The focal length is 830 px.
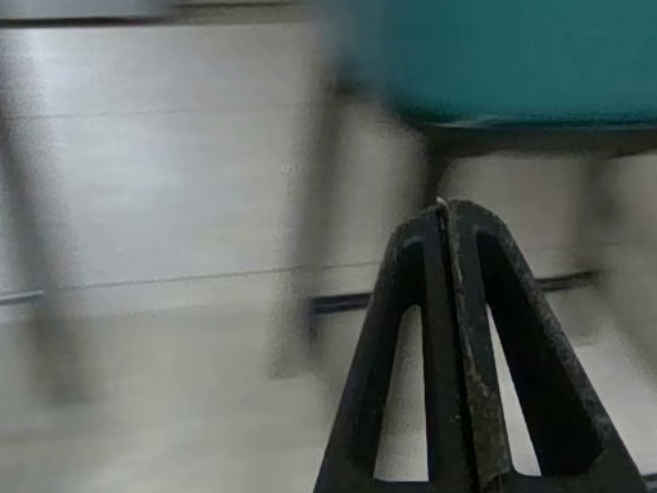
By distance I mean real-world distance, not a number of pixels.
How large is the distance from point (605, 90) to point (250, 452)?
67.9 cm

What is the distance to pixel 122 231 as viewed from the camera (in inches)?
55.88

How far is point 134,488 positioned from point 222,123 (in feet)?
3.077

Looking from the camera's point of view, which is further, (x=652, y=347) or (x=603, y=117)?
(x=652, y=347)

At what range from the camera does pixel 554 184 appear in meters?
1.603

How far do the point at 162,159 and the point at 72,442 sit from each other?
712 mm

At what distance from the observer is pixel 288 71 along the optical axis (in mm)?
1962

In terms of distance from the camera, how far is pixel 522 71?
0.505 metres

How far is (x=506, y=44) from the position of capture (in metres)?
0.492

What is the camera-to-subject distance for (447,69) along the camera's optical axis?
513 mm

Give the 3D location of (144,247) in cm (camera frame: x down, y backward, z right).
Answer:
(0.0, -138.7, -30.2)

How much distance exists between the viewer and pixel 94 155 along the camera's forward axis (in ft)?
5.333

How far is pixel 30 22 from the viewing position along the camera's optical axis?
2187mm

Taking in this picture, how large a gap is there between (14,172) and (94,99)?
3.282ft

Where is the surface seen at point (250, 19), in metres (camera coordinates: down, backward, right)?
(-0.607, -2.235, -0.204)

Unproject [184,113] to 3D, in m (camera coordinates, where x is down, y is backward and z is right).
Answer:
(-0.282, -1.776, -0.303)

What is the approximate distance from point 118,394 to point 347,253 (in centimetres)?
46.0

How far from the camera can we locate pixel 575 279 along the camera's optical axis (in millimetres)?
1131

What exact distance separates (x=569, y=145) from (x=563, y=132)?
0.064 feet
